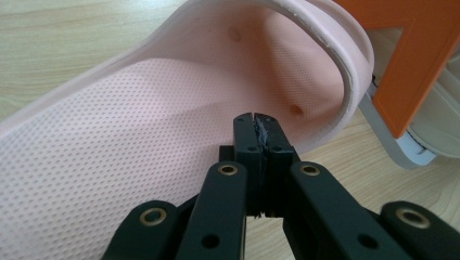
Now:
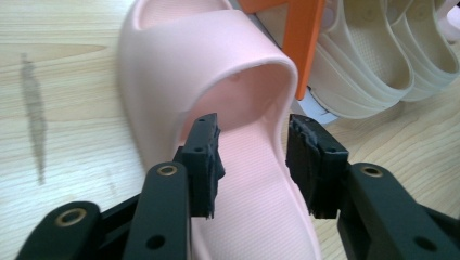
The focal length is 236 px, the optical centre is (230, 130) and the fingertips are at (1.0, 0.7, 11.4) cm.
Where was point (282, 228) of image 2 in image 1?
out of view
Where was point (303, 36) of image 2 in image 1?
[422, 71]
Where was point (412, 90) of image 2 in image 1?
out of view
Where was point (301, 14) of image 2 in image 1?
[424, 46]
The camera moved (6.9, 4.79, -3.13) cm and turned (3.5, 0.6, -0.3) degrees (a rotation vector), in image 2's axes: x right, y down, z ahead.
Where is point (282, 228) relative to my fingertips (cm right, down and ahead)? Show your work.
Same point in image 1: out of view, so can't triangulate
Depth ~ 14.1 cm
Right of the camera = (x - centre x) * depth / focal length = (282 - 230) * 14.1 / 236 = 3.1 cm
Down from the camera = (y - centre y) * depth / focal length = (228 - 130) * 14.1 / 236 = 5.9 cm
Offset = (right, down, depth) - fingertips = (3.1, 5.9, 14.1) - (1.0, 0.7, 11.4) = (2.1, 5.2, 2.7) cm
Between the fingers? no
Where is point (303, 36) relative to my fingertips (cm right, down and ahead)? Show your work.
Same point in image 1: (422, 71)
Lens distortion: small
With the camera's turn undone = (422, 71) rotated by (-3.5, -0.6, 0.3) degrees = (416, 88)
Parallax in x = 416 - 303 = 113 px
Pixels from centre = 416 - 230 = 186 px
Depth = (focal length * move right - pixels from centre * move ahead) / parallax = (236 * 6.9 - 186 * (-3.13)) / 113 = (1628.4 - (-582.18)) / 113 = 2210.58 / 113 = 19.6 cm
Right of the camera = (x - centre x) * depth / focal length = (303 - 230) * 19.6 / 236 = 6.1 cm
Down from the camera = (y - centre y) * depth / focal length = (36 - 130) * 19.6 / 236 = -7.8 cm
Offset = (right, down, depth) - fingertips = (6.1, -7.8, 19.6) - (1.0, 0.7, 11.4) = (5.1, -8.5, 8.2) cm
Between the fingers? no
